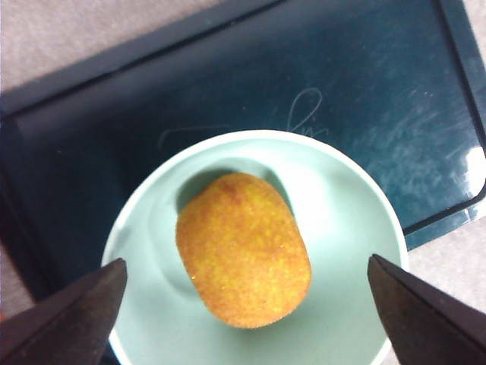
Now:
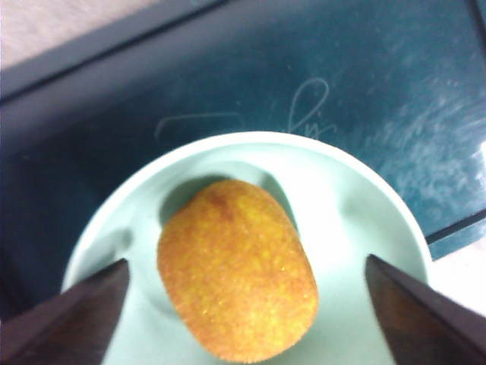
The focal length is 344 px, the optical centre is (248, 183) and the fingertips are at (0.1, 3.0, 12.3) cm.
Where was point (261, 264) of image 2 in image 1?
[264, 241]
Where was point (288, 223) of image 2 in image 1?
[287, 208]
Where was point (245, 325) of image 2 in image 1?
[250, 292]
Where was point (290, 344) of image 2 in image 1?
[287, 312]
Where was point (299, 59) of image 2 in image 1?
[297, 72]
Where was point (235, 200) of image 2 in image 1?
[242, 188]
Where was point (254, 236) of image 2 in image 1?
[259, 217]
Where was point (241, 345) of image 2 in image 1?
[246, 310]
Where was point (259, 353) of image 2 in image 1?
[261, 317]
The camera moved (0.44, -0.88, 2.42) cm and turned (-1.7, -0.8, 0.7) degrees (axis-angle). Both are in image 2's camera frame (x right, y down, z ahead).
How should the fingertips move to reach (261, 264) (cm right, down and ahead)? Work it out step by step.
In image 1: (264, 241)
Lens distortion: small
Corrected for the turn = (264, 241) rotated by (1.7, 0.8, -0.7) degrees = (269, 230)
Parallax in y = 230 - 264 = -34 px
Pixels from centre = 230 - 183 = 47 px
Depth = (focal length * move down - pixels from centre * move ahead) / parallax = (344 * (-0.88) - 47 * 2.42) / (-34) = (-302.72 - 113.74) / (-34) = -416.46 / (-34) = 12.2 cm
Right of the camera = (x - centre x) * depth / focal length = (261 - 248) * 12.2 / 344 = 0.5 cm
Down from the camera = (y - centre y) * depth / focal length = (264 - 183) * 12.2 / 344 = 2.9 cm
From the fingertips = (right, down, depth) - fingertips = (0.5, 2.9, 12.2) - (0.1, 3.0, 12.3) = (0.4, -0.1, -0.1) cm
Between the fingers? yes
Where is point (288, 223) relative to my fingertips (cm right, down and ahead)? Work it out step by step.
In image 1: (287, 208)
Lens distortion: small
Corrected for the turn = (287, 208) rotated by (1.7, 0.8, -0.7) degrees = (292, 197)
Parallax in y = 197 - 223 = -26 px
Pixels from centre = 197 - 183 = 14 px
Depth = (focal length * move down - pixels from centre * move ahead) / parallax = (344 * (-0.88) - 14 * 2.42) / (-26) = (-302.72 - 33.88) / (-26) = -336.6 / (-26) = 12.9 cm
Right of the camera = (x - centre x) * depth / focal length = (288 - 248) * 12.9 / 344 = 1.5 cm
Down from the camera = (y - centre y) * depth / focal length = (223 - 183) * 12.9 / 344 = 1.5 cm
From the fingertips = (right, down, depth) - fingertips = (1.5, 1.5, 12.9) - (0.1, 3.0, 12.3) = (1.4, -1.5, 0.6) cm
Between the fingers? maybe
